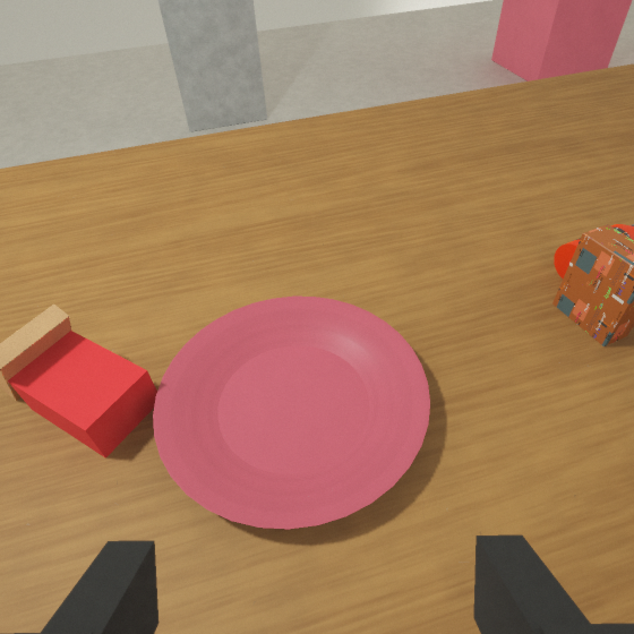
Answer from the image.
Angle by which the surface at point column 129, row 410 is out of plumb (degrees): 0
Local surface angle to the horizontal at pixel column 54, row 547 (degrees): 0
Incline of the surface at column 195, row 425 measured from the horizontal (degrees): 24
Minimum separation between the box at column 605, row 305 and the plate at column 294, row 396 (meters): 0.171
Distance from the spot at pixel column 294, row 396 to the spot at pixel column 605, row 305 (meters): 0.288
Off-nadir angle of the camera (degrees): 44
